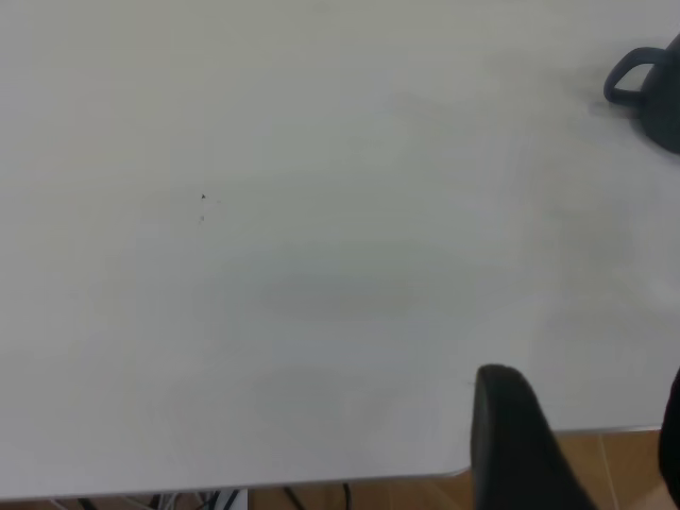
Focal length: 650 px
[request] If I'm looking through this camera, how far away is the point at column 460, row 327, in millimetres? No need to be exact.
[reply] 498 mm.
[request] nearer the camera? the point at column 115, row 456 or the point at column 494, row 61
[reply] The point at column 115, row 456.
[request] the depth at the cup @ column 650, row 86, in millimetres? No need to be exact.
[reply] 536 mm.
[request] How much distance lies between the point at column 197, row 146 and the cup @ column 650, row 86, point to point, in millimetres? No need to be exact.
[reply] 383 mm.
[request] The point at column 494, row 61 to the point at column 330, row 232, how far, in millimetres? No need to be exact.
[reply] 232 mm.
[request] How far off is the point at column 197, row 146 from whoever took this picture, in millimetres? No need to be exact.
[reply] 574 mm.
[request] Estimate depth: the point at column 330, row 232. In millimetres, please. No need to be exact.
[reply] 535 mm.
